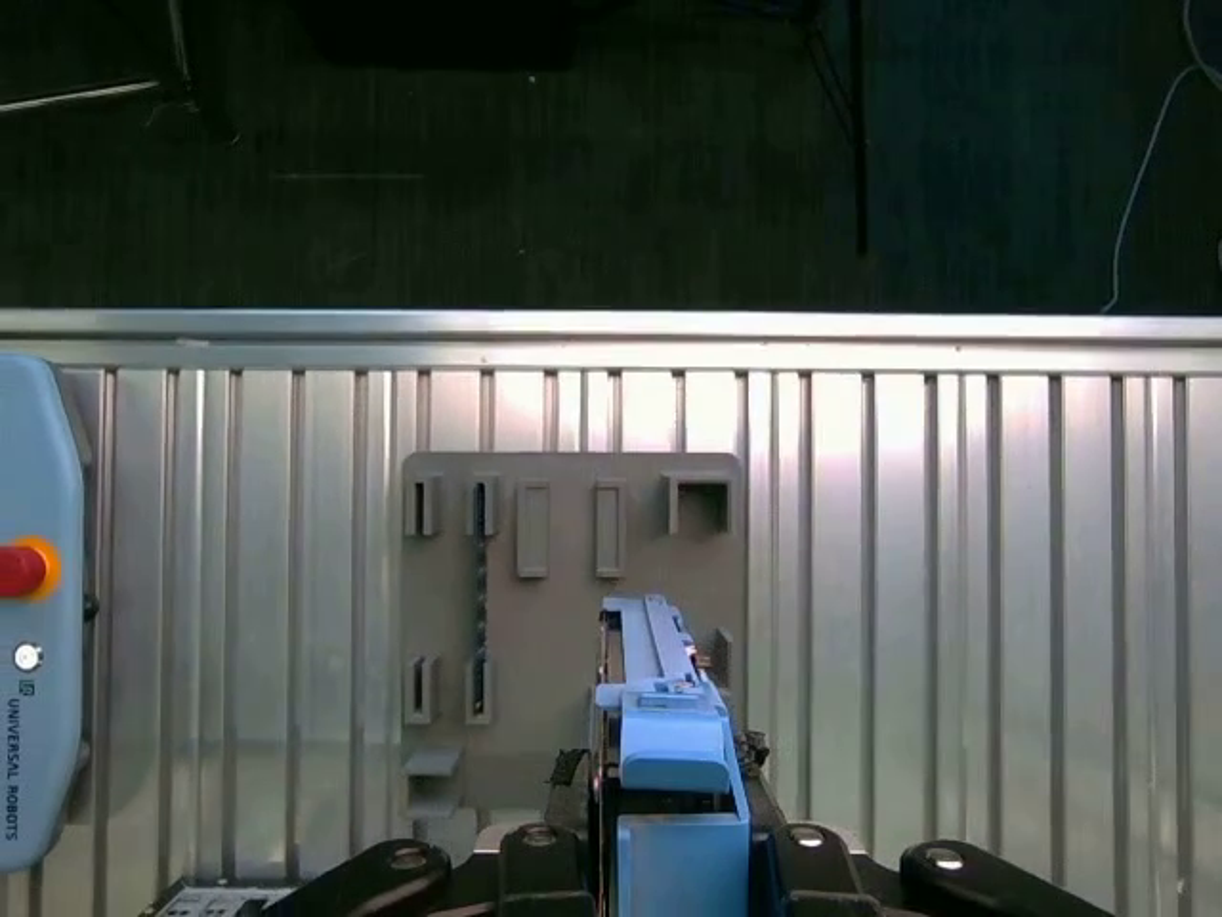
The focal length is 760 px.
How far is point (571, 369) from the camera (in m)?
0.47
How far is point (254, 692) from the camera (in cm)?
46.3
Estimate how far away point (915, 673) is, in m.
0.47
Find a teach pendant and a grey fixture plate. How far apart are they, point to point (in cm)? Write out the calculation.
Teach pendant: pixel (31, 629), depth ≈ 42.1 cm
Grey fixture plate: pixel (571, 572), depth ≈ 45.8 cm
Offset across the image ≈ 30.4 cm
Depth offset = 45.8 − 42.1 = 3.7 cm
Distance = √(offset across the image² + depth offset²) = √(30.4² + 3.7²) = 30.6 cm
